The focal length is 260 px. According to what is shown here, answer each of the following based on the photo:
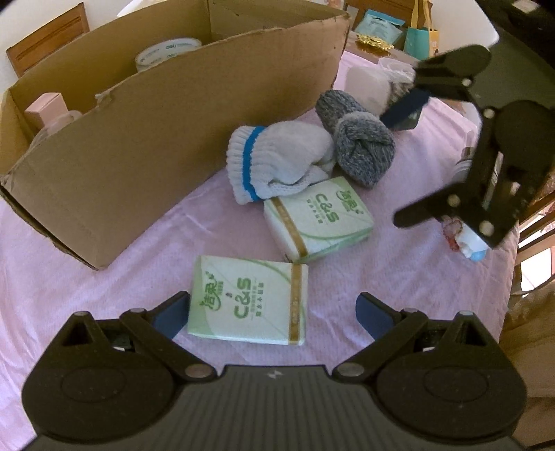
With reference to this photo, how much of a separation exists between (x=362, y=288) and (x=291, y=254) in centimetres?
5.3

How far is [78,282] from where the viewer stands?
14.4cm

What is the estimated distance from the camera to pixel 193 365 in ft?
0.197

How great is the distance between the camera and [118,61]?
0.212 metres

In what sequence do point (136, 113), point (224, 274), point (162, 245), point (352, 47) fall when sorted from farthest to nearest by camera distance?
point (352, 47), point (162, 245), point (224, 274), point (136, 113)

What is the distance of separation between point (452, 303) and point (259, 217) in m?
0.155

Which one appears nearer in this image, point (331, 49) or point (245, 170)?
point (245, 170)

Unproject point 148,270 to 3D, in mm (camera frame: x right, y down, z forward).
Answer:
(-82, 24, 154)

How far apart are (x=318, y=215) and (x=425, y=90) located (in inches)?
5.40

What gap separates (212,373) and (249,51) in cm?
15.4

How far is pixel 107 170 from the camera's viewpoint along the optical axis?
0.107 meters

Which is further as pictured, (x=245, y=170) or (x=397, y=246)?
(x=397, y=246)

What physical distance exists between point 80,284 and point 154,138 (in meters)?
0.116

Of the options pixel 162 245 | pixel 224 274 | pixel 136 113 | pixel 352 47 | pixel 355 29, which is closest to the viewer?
pixel 136 113

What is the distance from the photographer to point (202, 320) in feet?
0.409

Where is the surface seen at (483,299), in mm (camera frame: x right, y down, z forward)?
(166, 53, 151)

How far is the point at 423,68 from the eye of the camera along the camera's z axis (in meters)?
0.153

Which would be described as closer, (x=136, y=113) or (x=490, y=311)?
(x=136, y=113)

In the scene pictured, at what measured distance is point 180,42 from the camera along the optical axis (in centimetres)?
24.1

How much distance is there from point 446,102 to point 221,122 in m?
0.358

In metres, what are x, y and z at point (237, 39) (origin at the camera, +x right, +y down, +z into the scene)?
(-0.020, -0.104, 0.108)

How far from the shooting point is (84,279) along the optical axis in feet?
0.477

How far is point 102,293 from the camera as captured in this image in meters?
0.143
